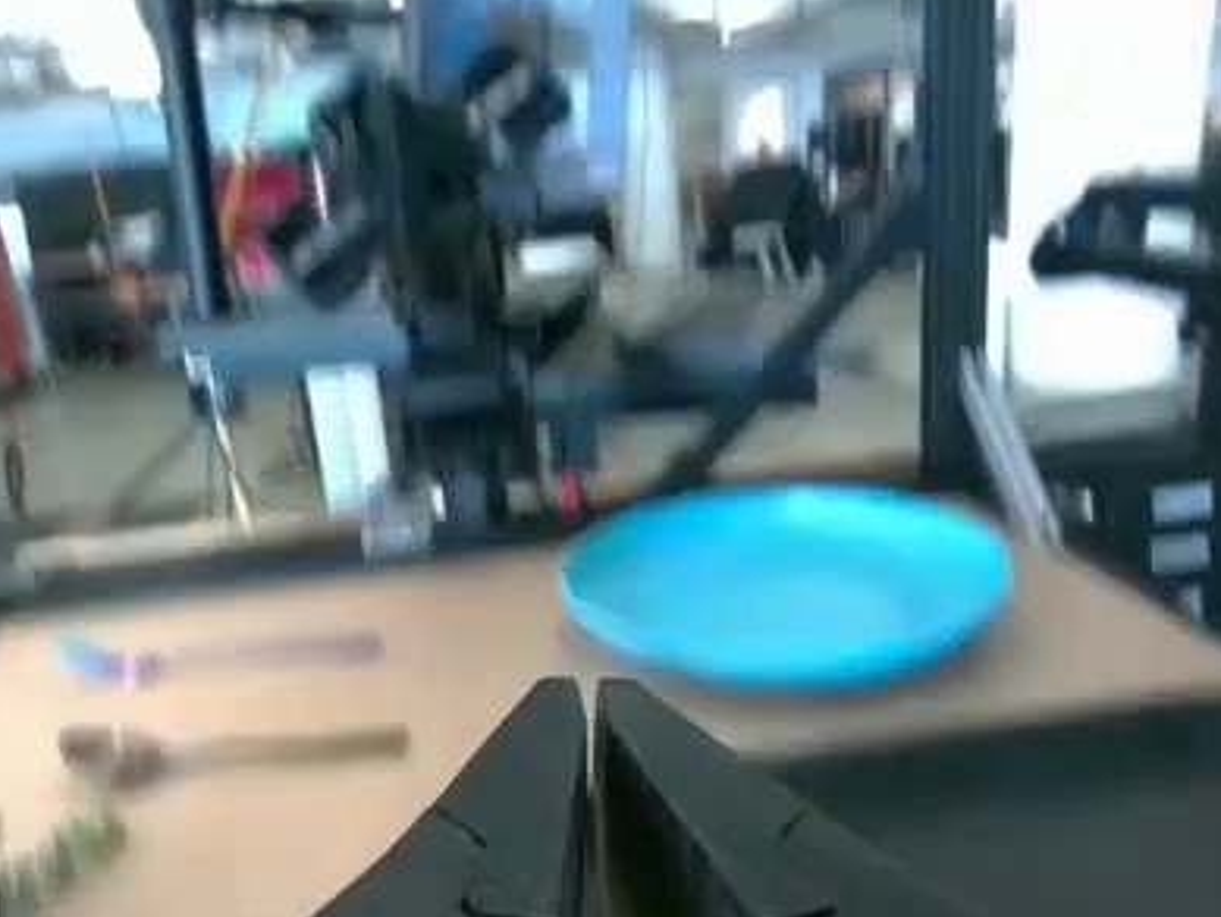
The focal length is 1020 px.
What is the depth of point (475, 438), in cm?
76.9
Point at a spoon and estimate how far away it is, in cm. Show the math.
Position in the image: (120, 758)
Opposite edges: (64, 758), (400, 758)
Size in pixels = 400 - 64 = 336 px
Real size: about 18.1 cm
Depth = focal length * real size / size in pixels = 1020 * 18.1 / 336 = 54.9 cm
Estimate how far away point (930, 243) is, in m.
0.806
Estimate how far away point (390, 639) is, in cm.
67.4
